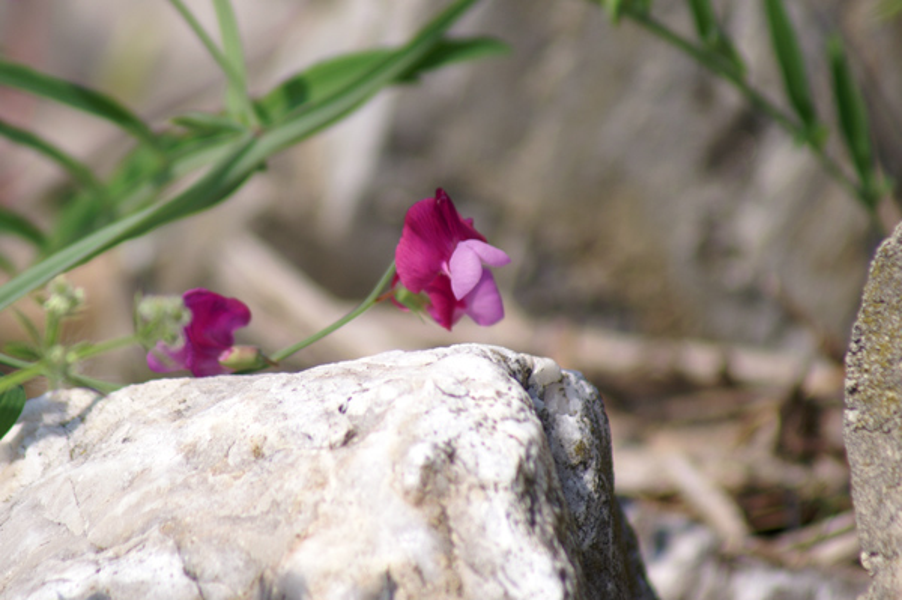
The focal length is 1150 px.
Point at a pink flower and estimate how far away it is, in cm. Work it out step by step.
Location: (448, 263)
Edge pixels: (415, 203), (484, 324)
Span in the image = √((484 - 415)² + (324 - 203)²) = 139 px
Actual span ≈ 2.1 cm
Depth = focal length × actual span / span in the image = 1150 × 2.1 / 139 = 17.4 cm
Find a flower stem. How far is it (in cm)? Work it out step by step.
Location: (343, 319)
Edge pixels: (275, 361), (394, 272)
Span in the image = √((394 - 275)² + (361 - 272)²) = 149 px
Actual span ≈ 2.3 cm
Depth = focal length × actual span / span in the image = 1150 × 2.3 / 149 = 17.8 cm
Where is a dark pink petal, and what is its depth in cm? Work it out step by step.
Location: (430, 239)
Edge pixels: (405, 286), (450, 199)
Span in the image = √((450 - 405)² + (286 - 199)²) = 98 px
Actual span ≈ 1.5 cm
Depth = focal length × actual span / span in the image = 1150 × 1.5 / 98 = 17.6 cm
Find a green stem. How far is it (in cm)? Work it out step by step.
Location: (746, 90)
Edge pixels: (629, 9), (860, 193)
Span in the image = √((860 - 629)² + (193 - 9)²) = 295 px
Actual span ≈ 6.6 cm
Depth = focal length × actual span / span in the image = 1150 × 6.6 / 295 = 25.7 cm
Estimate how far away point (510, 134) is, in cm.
35.3
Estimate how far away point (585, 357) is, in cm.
36.4
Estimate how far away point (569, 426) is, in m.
0.165
